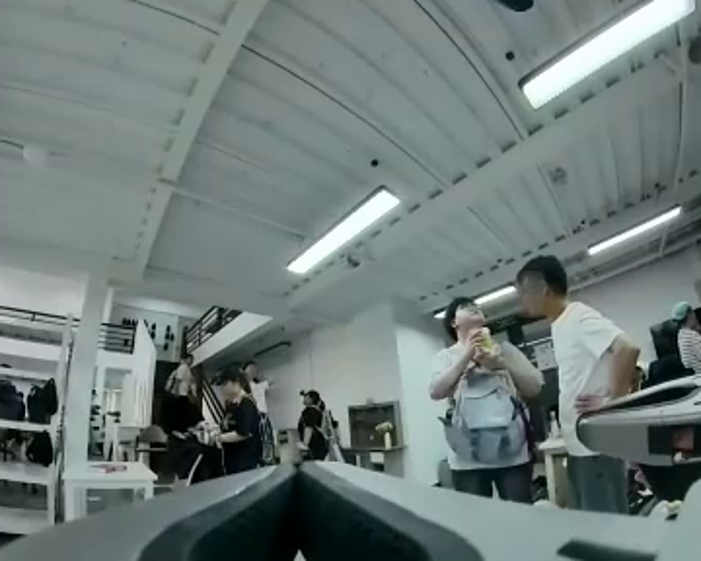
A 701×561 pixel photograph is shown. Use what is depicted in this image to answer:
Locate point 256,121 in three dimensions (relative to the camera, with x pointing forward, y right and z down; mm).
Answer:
(1749, -566, -1039)

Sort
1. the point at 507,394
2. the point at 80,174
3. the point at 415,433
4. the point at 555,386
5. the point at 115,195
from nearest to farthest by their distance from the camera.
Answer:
the point at 507,394, the point at 80,174, the point at 115,195, the point at 415,433, the point at 555,386

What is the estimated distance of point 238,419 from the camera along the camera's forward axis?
196.6 cm

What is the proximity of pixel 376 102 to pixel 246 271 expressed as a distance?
2353mm

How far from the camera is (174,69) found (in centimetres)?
130.3

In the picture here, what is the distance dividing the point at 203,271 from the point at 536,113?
3.515 m

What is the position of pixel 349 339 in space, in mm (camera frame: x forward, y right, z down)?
(4731, -2, 957)

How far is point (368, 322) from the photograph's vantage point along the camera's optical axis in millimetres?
4600

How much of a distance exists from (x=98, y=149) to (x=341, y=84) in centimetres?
168.2

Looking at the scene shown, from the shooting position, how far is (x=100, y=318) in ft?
7.672

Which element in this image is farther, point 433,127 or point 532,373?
point 433,127

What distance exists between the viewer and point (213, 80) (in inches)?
52.07

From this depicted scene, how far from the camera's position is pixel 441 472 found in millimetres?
3638

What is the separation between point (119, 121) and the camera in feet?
4.732

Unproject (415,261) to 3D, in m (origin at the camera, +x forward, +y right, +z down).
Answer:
(3.745, 0.813, -0.235)

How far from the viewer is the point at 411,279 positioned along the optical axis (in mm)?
4173

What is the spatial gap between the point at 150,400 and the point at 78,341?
2194mm

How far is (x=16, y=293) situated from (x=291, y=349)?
529.0cm

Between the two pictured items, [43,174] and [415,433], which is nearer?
[43,174]

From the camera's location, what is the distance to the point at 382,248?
3.109m

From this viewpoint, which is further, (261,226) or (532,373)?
(261,226)

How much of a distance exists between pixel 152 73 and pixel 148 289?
242.5cm

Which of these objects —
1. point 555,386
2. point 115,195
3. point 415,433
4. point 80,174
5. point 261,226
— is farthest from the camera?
point 555,386
